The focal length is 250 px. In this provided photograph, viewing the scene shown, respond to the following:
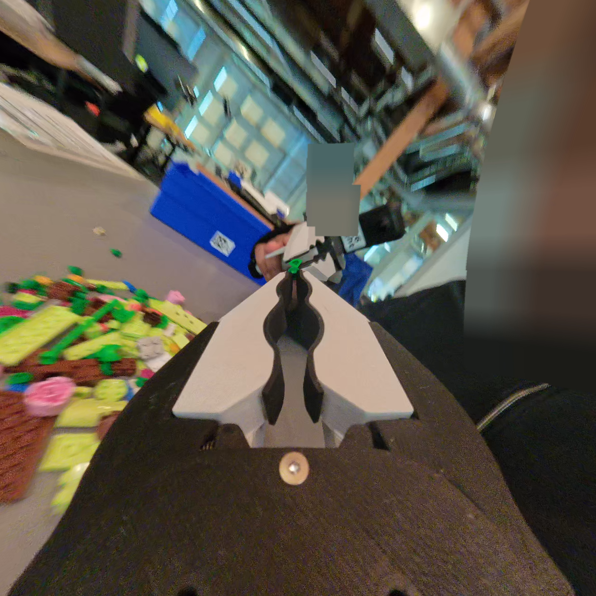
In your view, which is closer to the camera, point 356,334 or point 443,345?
point 356,334

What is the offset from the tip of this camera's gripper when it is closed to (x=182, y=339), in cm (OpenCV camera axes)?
(-10.1, 5.0, 6.6)

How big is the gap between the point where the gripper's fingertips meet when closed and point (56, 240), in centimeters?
24.5

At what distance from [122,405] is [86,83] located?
8.675 ft

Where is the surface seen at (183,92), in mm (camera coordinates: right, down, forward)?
(-1397, -2508, 3054)

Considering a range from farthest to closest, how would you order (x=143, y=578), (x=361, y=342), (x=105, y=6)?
(x=105, y=6) → (x=361, y=342) → (x=143, y=578)

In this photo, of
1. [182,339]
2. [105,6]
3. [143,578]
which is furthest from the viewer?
[105,6]

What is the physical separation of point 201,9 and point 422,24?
16.930 ft

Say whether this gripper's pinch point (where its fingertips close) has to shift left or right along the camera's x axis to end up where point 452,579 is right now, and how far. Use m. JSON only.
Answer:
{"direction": "right", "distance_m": 0.023}

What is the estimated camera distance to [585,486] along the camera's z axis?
0.599ft

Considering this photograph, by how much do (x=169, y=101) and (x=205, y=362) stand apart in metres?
6.267

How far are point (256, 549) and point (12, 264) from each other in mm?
258

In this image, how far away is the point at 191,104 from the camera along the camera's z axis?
3.185 metres

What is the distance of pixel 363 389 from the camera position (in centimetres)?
7.0

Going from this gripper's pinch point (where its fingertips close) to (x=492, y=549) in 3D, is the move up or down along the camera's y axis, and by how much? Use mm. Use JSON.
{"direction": "down", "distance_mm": 55}

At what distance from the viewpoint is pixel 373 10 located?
2.102 m

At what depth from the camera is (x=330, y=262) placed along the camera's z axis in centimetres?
28.6

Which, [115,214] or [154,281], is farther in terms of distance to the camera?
[115,214]

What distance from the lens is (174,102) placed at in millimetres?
4628

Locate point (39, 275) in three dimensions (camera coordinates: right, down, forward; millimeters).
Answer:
(-194, -17, 187)

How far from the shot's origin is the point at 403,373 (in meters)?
0.075

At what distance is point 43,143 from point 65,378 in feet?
1.464

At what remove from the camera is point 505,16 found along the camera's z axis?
2180 mm

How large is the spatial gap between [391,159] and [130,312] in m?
3.210

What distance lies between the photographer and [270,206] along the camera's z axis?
183.9 centimetres

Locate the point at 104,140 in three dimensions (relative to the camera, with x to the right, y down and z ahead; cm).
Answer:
(-139.5, -113.6, 179.9)

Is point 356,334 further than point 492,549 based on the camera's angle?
Yes
